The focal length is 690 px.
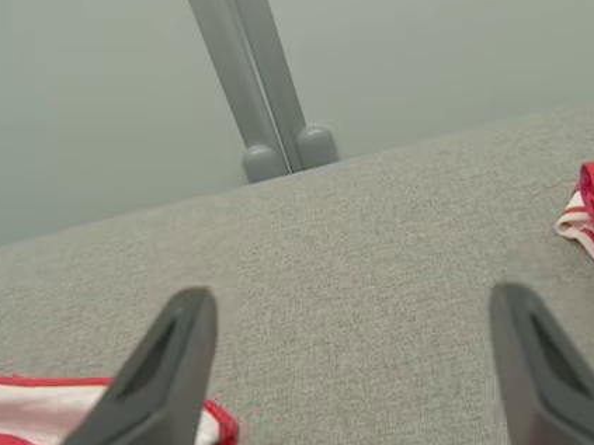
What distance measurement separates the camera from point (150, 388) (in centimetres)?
8.7

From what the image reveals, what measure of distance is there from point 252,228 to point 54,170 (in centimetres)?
42.6

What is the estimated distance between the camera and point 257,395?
0.870ft

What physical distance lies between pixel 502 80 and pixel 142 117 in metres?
0.36

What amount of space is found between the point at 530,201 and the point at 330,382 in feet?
0.46

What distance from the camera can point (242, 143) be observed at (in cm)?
72.0

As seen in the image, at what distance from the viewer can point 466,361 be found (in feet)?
0.83

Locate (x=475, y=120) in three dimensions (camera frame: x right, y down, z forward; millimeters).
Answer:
(183, -104, 707)

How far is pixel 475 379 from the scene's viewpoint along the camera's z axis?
0.24 m

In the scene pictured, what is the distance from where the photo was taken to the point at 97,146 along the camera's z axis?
2.359 feet

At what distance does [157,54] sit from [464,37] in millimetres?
295

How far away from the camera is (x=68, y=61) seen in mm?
677

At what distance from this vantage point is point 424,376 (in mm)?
251

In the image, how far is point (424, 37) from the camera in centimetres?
67.0

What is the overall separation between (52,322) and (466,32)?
0.49m

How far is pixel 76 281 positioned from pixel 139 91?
0.35m

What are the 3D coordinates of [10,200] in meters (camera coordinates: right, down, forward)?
(-0.303, -0.023, 0.746)

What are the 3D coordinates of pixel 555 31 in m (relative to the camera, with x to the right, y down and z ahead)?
(0.250, -0.184, 0.665)
